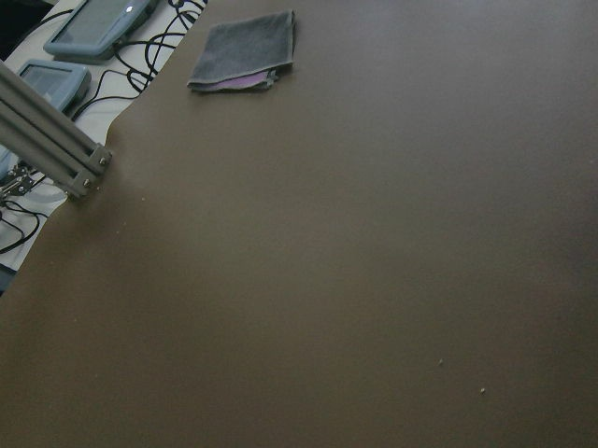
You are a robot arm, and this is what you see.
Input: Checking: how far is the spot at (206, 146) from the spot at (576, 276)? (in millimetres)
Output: 384 millimetres
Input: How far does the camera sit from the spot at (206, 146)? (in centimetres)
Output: 50.3 centimetres
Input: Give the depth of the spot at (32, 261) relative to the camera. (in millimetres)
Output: 518 millimetres
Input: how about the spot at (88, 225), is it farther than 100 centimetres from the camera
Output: No
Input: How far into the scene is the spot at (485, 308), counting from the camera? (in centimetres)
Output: 30.3 centimetres
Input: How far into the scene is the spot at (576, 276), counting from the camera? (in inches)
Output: 11.5 inches
